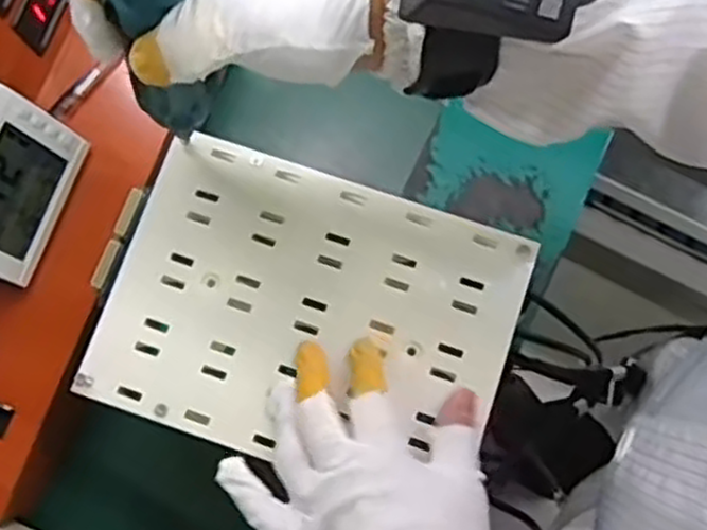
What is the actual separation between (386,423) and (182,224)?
0.18 metres

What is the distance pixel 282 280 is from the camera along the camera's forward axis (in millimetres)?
495

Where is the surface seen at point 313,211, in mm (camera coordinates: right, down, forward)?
(-25, -33, 503)

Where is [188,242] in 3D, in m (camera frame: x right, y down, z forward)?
(-0.101, -0.014, 0.500)

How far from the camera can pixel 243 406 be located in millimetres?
480

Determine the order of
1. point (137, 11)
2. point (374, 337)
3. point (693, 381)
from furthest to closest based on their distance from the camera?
1. point (374, 337)
2. point (693, 381)
3. point (137, 11)

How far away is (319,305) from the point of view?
1.614 ft

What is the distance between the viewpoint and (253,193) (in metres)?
0.51

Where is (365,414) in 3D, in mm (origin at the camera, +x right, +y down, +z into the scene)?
(6, 80, 440)

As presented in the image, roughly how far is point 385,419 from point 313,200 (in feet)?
0.48

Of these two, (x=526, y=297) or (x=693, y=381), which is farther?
(x=526, y=297)

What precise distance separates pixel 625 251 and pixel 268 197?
64.0 centimetres

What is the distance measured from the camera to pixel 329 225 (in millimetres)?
501

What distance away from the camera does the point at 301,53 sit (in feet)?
1.08

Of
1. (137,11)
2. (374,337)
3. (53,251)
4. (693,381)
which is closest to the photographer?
(137,11)

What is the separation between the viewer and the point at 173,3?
12.35 inches

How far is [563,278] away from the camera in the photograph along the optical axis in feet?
3.68

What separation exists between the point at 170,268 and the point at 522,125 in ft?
0.76

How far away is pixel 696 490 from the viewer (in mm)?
325

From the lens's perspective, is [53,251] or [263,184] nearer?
[263,184]

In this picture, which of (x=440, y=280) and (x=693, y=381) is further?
(x=440, y=280)

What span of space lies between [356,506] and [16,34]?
386 millimetres

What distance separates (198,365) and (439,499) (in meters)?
0.16
